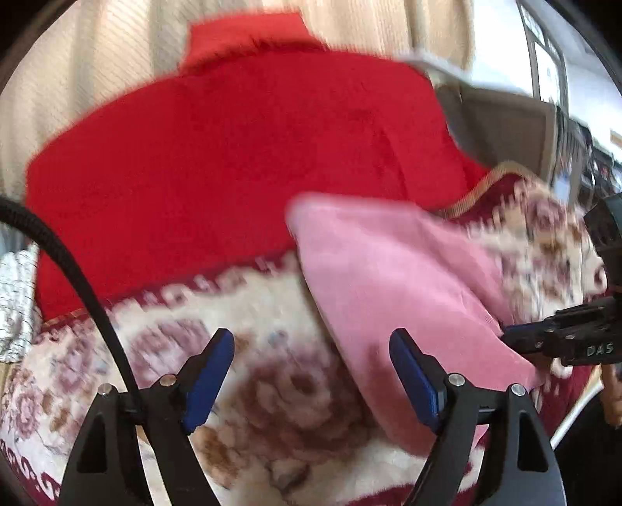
Relative to the camera, pixel (184, 246) sits at a depth of 18 in.
From where the picture was taken, pixel (275, 380) is about 8 in away.
The estimated depth of pixel (284, 180) from the camera is 18 in.
The estimated depth of pixel (221, 84) from the camera is 17 in.
Seen from the camera, pixel (441, 113) lies at a depth of 22 in.
From where the picture was taken, pixel (399, 452) is about 5 in away.
